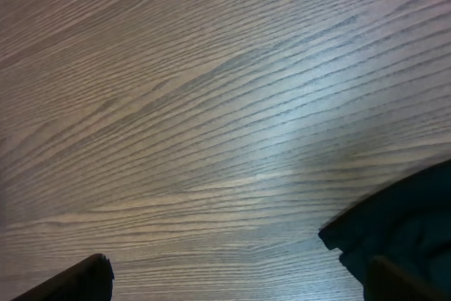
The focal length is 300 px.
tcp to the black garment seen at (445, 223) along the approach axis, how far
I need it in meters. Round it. 0.13 meters
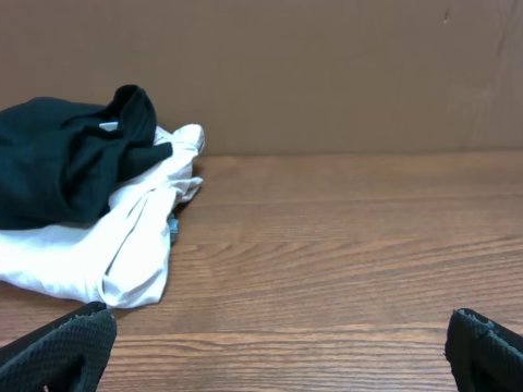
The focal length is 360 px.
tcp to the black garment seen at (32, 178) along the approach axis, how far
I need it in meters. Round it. 0.21 meters
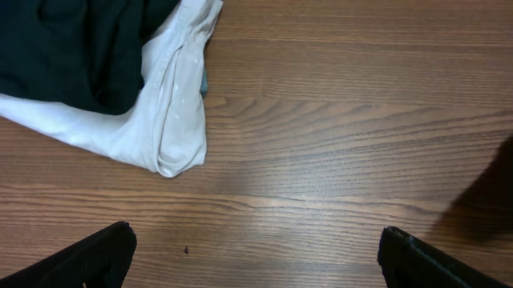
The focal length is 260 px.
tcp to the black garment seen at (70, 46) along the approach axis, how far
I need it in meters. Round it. 0.14 meters
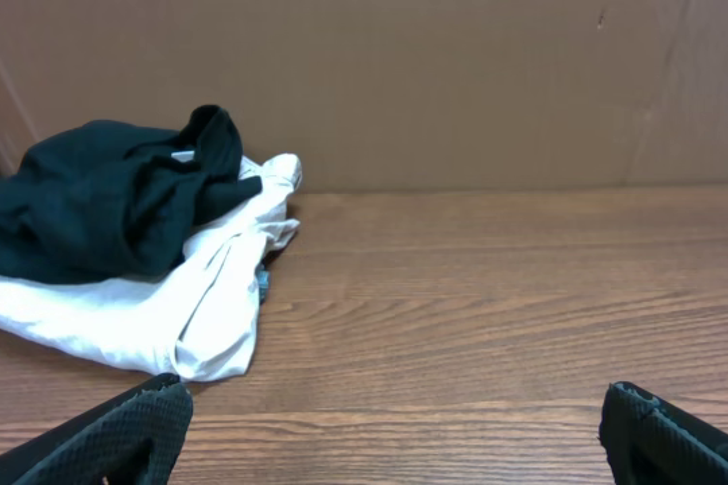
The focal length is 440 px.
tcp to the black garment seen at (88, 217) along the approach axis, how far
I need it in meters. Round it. 0.21 meters
